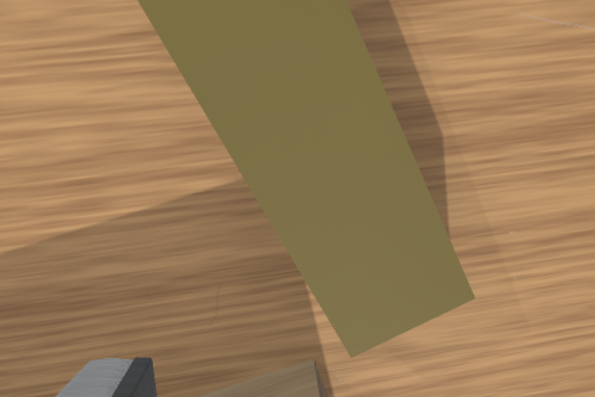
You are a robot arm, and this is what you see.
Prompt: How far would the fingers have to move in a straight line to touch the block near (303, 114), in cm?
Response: roughly 8.5 cm

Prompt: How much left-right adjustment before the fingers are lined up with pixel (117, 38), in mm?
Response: I'd say 74 mm left.

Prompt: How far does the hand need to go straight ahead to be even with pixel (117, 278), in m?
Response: 0.094 m more.

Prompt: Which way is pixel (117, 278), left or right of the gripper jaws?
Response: The answer is left.

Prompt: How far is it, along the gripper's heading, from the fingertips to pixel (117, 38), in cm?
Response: 9.4 cm forward.

